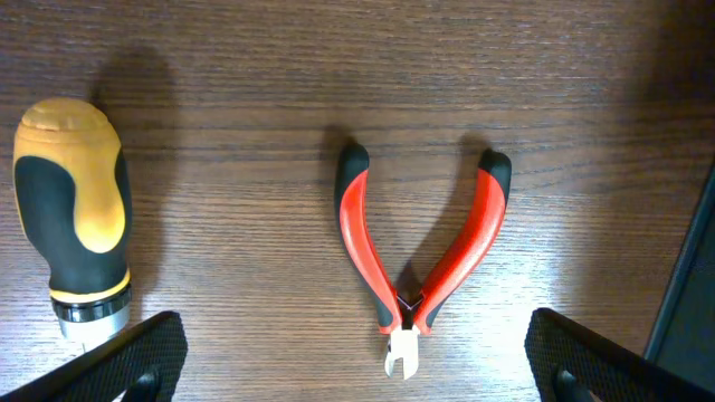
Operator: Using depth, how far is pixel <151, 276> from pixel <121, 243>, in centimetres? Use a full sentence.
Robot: Pixel <151, 276> and pixel <121, 243> are 3.0 cm apart.
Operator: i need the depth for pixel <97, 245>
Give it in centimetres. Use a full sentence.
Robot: In this image, the depth of pixel <97, 245> is roughly 11.6 cm.
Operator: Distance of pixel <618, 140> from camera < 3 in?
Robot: No.
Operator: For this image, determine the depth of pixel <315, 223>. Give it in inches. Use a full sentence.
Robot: Pixel <315, 223> is at a depth of 5.9 in.
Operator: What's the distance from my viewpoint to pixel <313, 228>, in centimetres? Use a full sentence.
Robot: The depth of pixel <313, 228> is 15.0 cm.
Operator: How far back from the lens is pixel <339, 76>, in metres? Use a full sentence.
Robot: The depth of pixel <339, 76> is 0.133 m.
